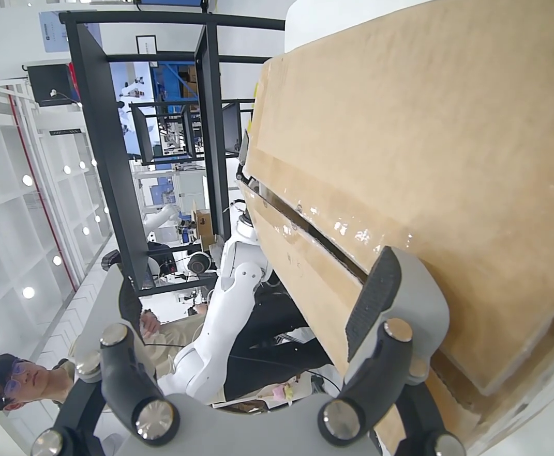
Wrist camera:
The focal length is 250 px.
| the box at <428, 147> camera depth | 9.3 cm |
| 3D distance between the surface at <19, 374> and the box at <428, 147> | 138.3 cm |
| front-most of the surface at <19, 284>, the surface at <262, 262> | The surface at <262, 262> |
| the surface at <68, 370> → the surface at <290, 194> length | 128.4 cm |
